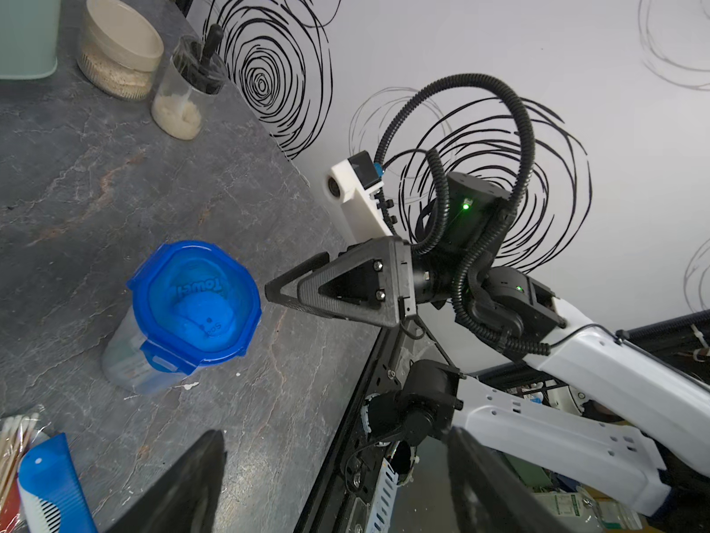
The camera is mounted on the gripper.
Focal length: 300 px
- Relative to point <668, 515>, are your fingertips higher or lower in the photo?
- Higher
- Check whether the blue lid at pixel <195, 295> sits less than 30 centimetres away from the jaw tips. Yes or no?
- Yes
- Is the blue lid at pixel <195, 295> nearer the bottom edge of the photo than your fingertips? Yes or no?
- No
